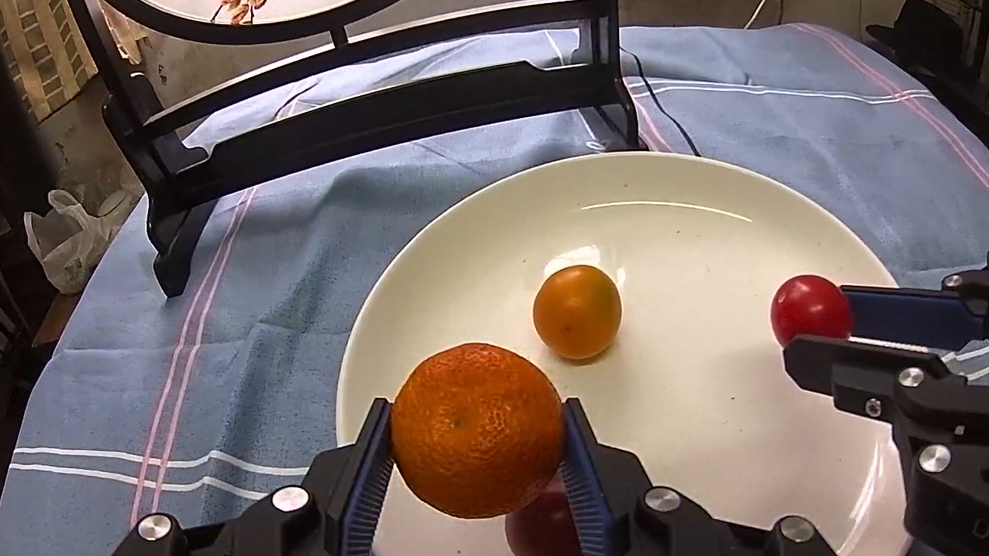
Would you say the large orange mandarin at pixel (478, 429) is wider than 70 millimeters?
No.

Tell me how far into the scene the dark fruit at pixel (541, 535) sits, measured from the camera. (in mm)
It's 121 millimeters away.

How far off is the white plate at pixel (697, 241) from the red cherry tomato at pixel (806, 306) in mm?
That's roughly 118 millimeters.

